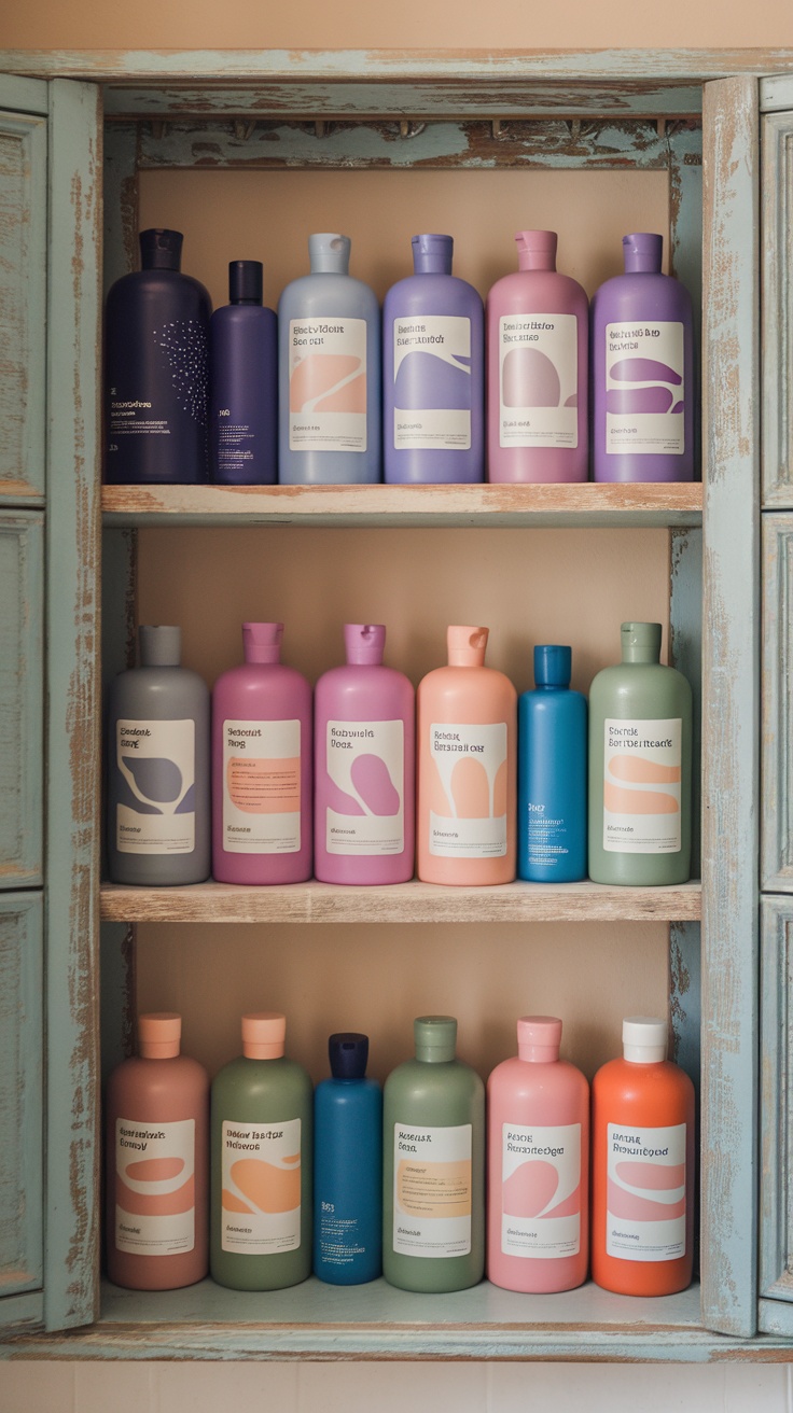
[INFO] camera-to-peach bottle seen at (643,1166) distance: 5 feet
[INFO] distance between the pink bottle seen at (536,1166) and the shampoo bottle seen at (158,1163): 1 foot
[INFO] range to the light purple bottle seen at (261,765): 5 feet
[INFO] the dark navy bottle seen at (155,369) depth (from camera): 5 feet
